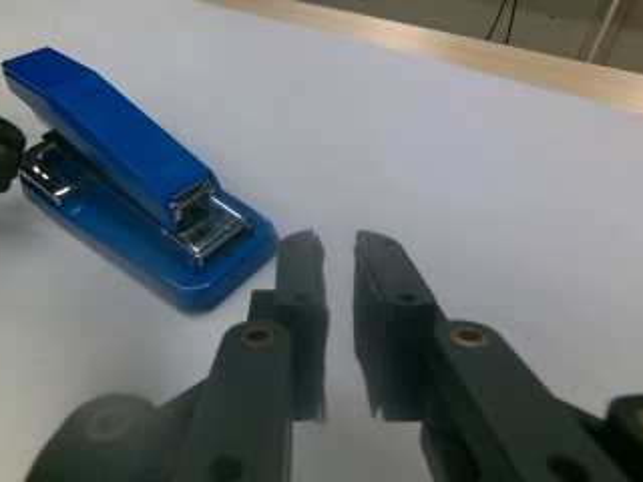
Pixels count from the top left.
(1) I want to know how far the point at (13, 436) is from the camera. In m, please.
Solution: Approx. 0.126m.
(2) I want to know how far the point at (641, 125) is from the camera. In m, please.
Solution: Approx. 0.236m.
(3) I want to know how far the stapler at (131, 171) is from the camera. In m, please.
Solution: Approx. 0.151m.
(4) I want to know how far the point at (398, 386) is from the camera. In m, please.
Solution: Approx. 0.073m.
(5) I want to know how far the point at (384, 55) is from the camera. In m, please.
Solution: Approx. 0.301m.
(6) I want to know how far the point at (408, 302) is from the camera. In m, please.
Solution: Approx. 0.071m.
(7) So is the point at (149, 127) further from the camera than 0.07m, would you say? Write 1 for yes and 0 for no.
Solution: 1
